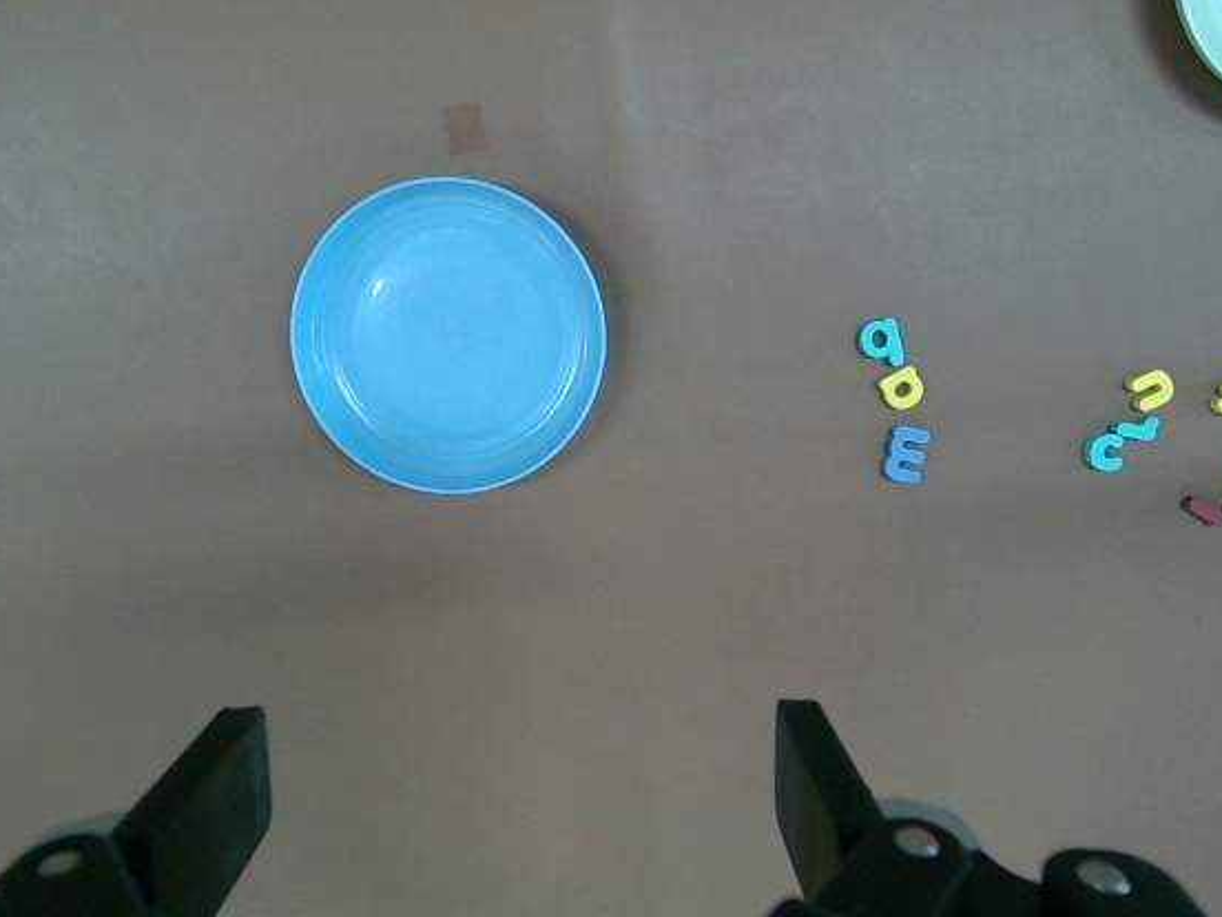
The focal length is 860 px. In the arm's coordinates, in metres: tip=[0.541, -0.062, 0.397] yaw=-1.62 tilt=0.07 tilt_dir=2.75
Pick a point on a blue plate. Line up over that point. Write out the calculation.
Blue plate: pixel (448, 306)
Where the gripper would land: (579, 397)
Offset right in the picture ~ -0.083 m
Offset up in the picture ~ 0.058 m
Picture right, in the arm's axes = (cos(yaw), sin(yaw)) = (cos(-1.62), sin(-1.62)) = (-0.049, -0.999)
Picture up, in the arm's axes = (-sin(yaw), cos(yaw)) = (0.999, -0.049)
Move = offset right * picture right + offset up * picture up = -0.083 * (-0.049, -0.999) + 0.058 * (0.999, -0.049) = (0.062, 0.080) m
Target = tip + move = (0.541, -0.062) + (0.062, 0.080) = (0.603, 0.018) m
Distance to move = sqrt(0.062**2 + 0.080**2) = 0.101 m
Lined up already (within 0.02 m)? 0.101 >= 0.02, so no
